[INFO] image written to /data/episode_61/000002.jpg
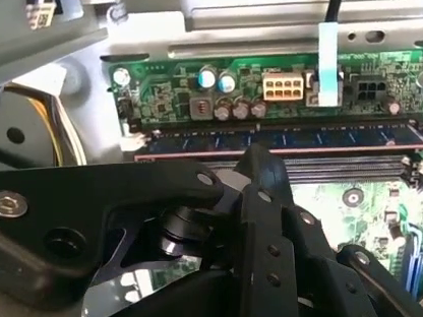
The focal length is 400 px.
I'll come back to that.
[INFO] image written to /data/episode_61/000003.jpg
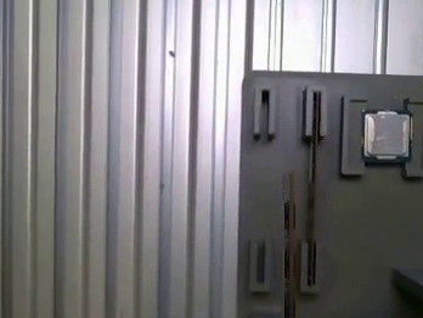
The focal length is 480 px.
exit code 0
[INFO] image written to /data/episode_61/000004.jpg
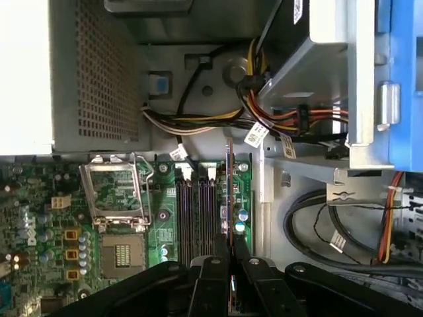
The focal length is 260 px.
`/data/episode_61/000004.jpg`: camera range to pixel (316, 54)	101 millimetres
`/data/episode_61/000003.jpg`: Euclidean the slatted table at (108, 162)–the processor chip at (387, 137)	205 millimetres
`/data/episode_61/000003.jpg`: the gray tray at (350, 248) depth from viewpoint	343 millimetres
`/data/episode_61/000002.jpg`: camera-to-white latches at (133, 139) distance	200 millimetres
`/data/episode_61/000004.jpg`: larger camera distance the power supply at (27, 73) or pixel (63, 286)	pixel (63, 286)
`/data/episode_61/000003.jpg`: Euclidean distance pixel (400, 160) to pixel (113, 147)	211 millimetres
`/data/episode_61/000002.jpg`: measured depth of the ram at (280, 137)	187 millimetres
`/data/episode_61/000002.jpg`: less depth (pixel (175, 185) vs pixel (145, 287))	pixel (175, 185)
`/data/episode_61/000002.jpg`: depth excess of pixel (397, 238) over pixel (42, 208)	148 millimetres
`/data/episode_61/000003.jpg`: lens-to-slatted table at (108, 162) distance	370 millimetres
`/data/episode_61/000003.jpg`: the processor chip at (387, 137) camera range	336 millimetres
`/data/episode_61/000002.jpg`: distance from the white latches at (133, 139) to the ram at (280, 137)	71 millimetres
